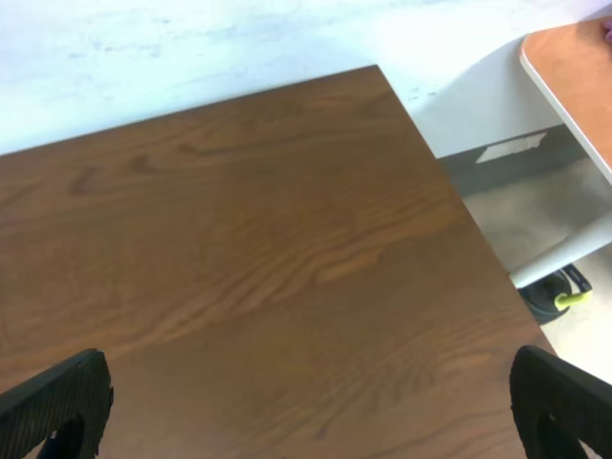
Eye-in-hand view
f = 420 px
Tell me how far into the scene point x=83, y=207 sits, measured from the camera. around 594 millimeters
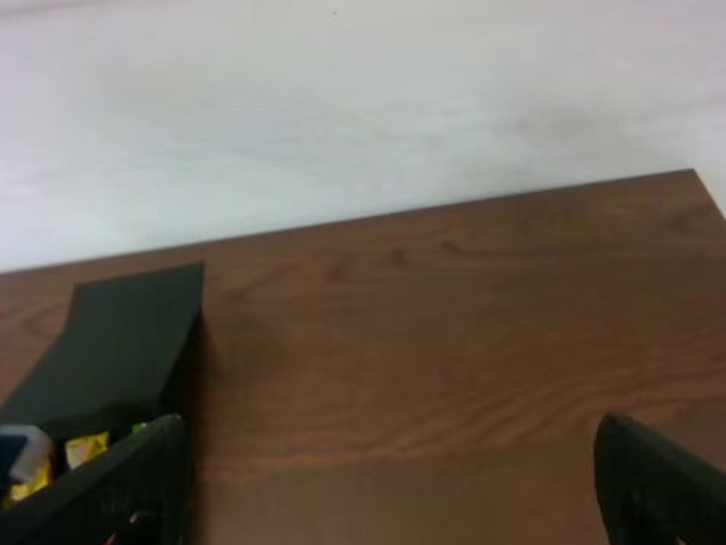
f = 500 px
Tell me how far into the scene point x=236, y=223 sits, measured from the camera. around 764 millimeters
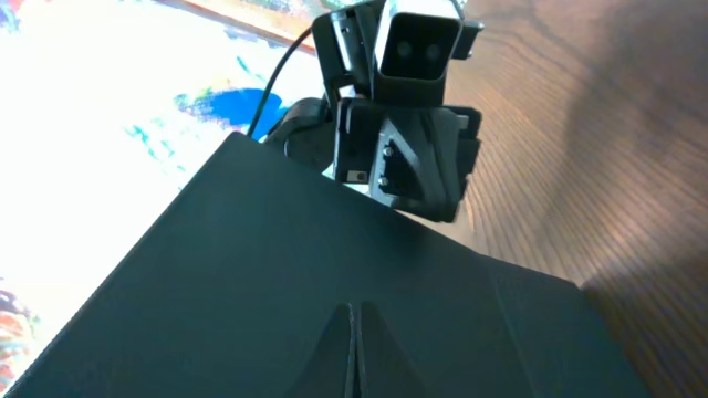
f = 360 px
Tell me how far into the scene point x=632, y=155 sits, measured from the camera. around 252 millimeters
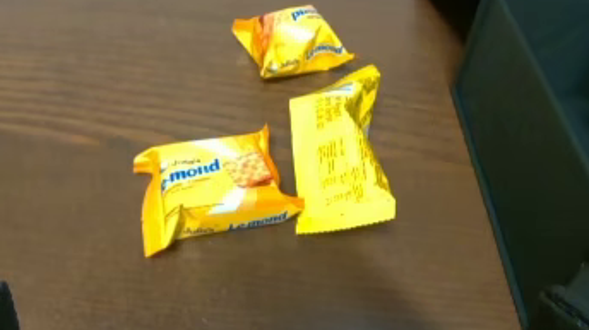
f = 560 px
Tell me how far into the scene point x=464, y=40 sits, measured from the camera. around 438 millimeters
